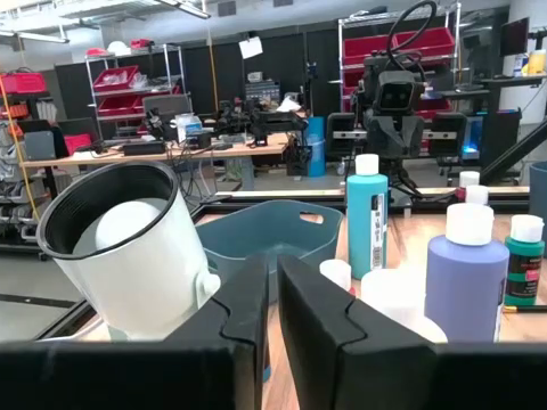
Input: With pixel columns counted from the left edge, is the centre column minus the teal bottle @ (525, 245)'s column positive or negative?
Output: negative
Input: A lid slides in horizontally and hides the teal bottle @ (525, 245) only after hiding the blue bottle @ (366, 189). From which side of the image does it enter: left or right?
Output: left
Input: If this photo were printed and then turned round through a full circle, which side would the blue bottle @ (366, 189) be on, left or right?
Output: right
